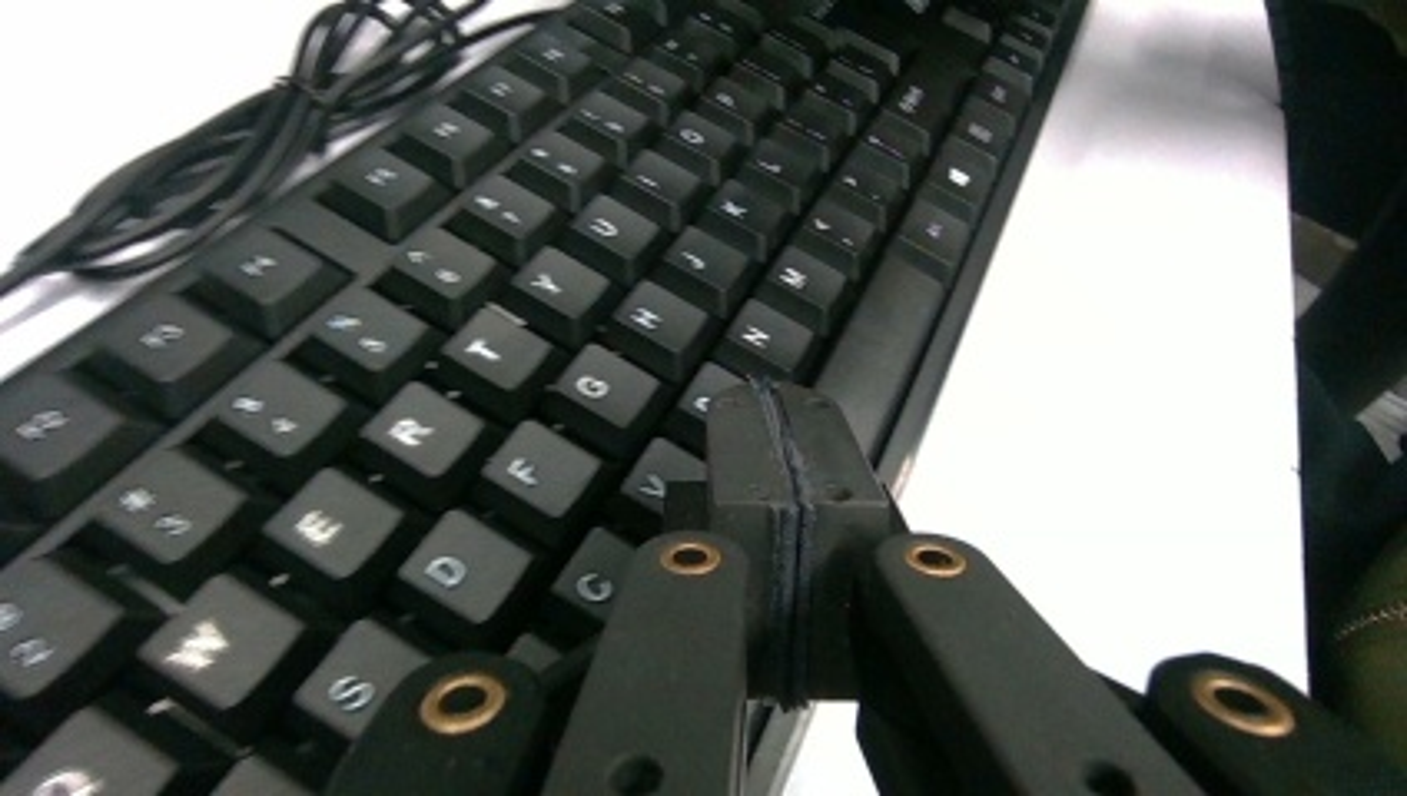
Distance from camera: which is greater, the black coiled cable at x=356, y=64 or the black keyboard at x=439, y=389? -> the black coiled cable
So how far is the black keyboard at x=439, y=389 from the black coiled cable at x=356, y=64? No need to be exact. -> around 0.10 meters
